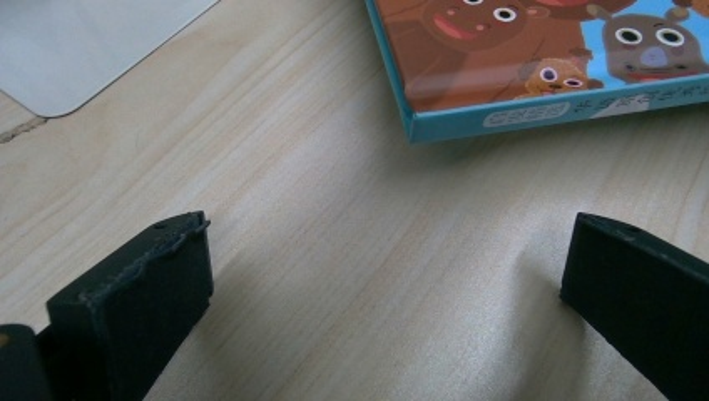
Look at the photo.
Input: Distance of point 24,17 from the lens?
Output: approximately 5.7 in
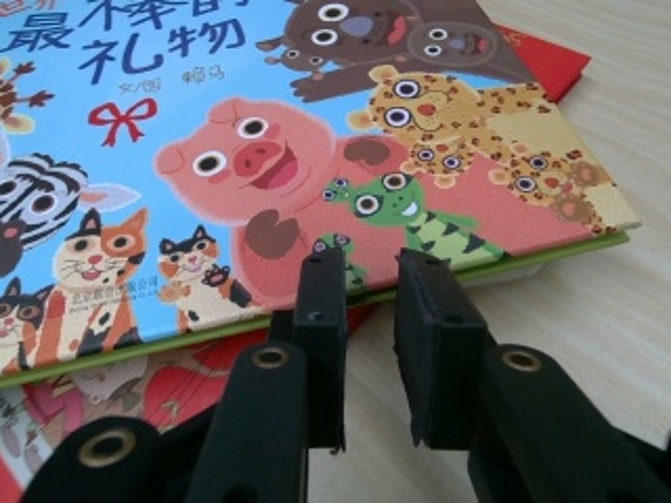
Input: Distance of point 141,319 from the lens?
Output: approximately 3.7 in
